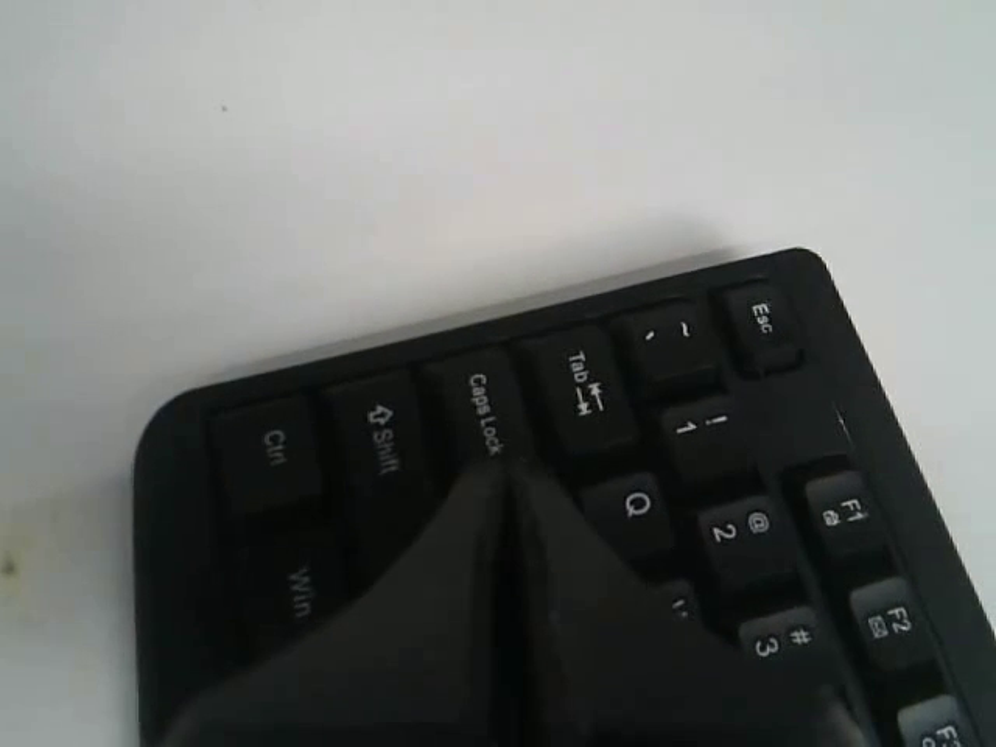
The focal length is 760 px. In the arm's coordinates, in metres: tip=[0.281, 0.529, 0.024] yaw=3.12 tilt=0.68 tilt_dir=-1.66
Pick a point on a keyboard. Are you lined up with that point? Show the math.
Keyboard: at (685, 403)
Spot straight below the gripper: (492, 566)
Gap right in the picture: about 0.033 m
Gap up in the picture: about 0.029 m
Picture right, in the arm's axes = (cos(yaw), sin(yaw)) = (cos(3.12), sin(3.12)) = (-1.000, 0.022)
Picture up, in the arm's axes = (-sin(yaw), cos(yaw)) = (-0.022, -1.000)
Move = gap right * picture right + gap up * picture up = 0.033 * (-1.000, 0.022) + 0.029 * (-0.022, -1.000) = (-0.034, -0.028) m
Goal = tip + move = (0.281, 0.529) + (-0.034, -0.028) = (0.247, 0.501) m
Distance to move = sqrt((-0.034)^2 + (-0.028)^2) = 0.044 m
Lined up (within 0.02 m)? 0.044 >= 0.02, so no
